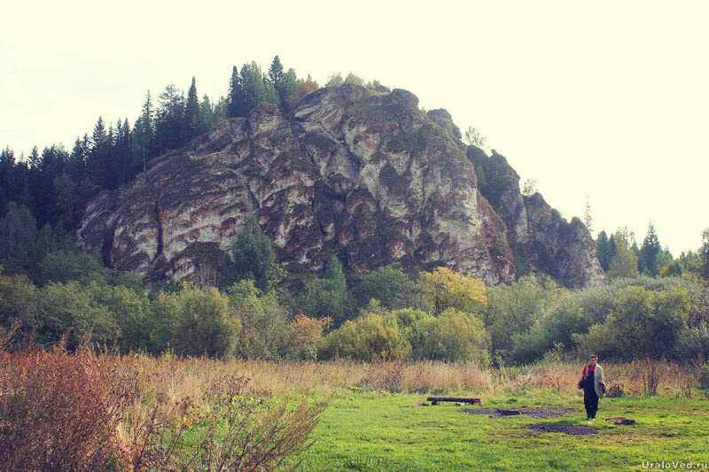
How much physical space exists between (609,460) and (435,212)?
72.0m

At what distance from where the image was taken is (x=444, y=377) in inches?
824

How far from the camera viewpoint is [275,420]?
577 cm

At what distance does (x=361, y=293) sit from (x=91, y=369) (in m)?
59.1

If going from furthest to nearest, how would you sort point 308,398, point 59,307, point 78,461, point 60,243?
point 60,243 → point 59,307 → point 308,398 → point 78,461

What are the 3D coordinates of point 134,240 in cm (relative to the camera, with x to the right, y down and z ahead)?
(-3375, 68, 7294)

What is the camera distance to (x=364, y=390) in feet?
64.1

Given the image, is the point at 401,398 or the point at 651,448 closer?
the point at 651,448

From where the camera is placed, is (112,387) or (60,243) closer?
(112,387)

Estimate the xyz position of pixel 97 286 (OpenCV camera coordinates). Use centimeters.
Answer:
(-2764, 542, 5109)

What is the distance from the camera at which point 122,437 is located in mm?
6242

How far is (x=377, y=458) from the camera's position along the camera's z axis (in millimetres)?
8453

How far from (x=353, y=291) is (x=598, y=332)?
42.1 m

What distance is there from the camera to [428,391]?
19.9 m

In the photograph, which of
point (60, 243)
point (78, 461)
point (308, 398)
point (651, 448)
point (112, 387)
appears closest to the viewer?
point (78, 461)

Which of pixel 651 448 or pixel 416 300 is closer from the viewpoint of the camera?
pixel 651 448

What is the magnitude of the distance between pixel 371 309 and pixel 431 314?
8.34m

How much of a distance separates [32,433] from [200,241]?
234 feet

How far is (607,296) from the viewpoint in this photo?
114 feet

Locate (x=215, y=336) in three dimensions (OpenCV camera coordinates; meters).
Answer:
(-9.90, 7.21, 33.97)

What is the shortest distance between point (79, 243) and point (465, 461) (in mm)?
83342

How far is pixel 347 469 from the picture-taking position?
782cm

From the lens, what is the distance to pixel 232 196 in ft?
255
